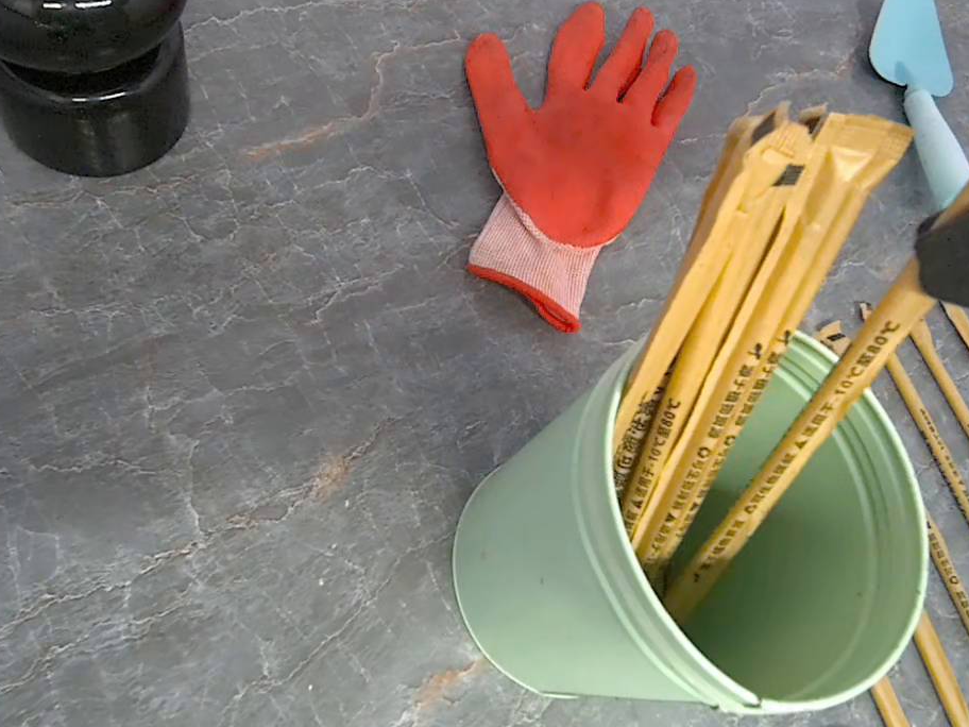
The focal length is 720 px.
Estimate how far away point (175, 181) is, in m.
0.366
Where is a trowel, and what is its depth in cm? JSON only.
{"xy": [907, 48], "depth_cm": 53.4}
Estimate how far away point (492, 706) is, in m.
0.312
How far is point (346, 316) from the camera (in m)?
0.362
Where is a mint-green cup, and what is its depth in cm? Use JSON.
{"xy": [822, 579], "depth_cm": 23.7}
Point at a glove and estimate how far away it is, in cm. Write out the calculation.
Pixel: (574, 154)
Edge pixels: (475, 106), (646, 190)
Apparent size = sqrt((646 - 475)^2 + (190 - 106)^2) = 191 px
Real size ≈ 11.0 cm
Depth = focal length * real size / apparent size = 720 * 11.0 / 191 = 41.5 cm
